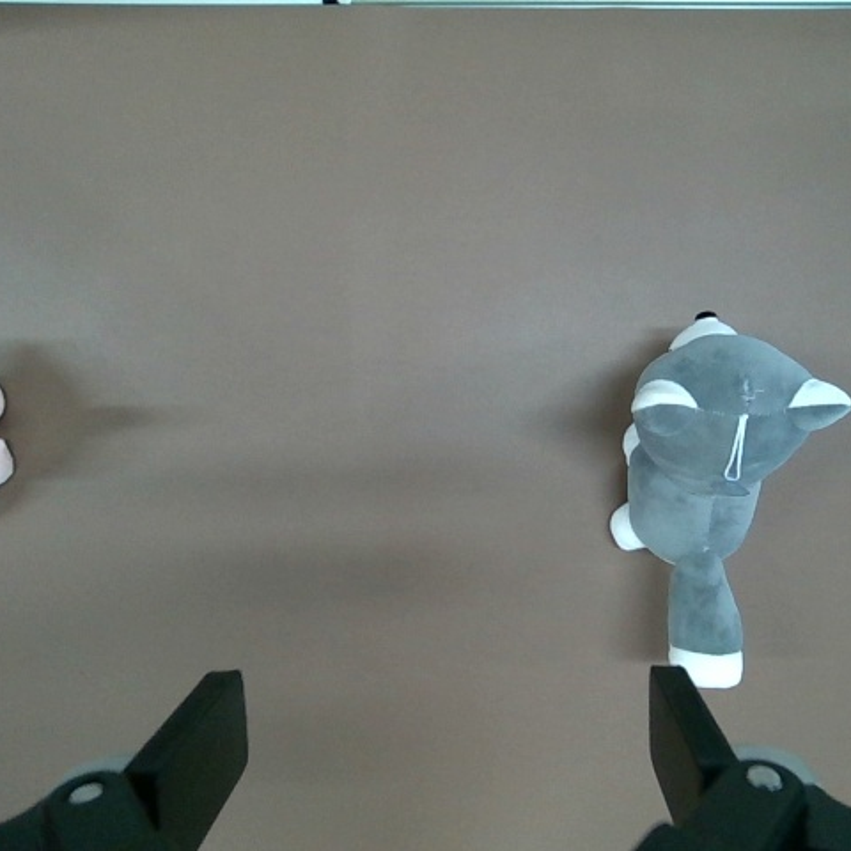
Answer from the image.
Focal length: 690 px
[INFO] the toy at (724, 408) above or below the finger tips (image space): above
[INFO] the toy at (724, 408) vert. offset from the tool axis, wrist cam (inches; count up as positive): 1.6
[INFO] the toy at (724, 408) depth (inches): 17.1
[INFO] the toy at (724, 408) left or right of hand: right
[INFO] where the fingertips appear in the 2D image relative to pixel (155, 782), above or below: above
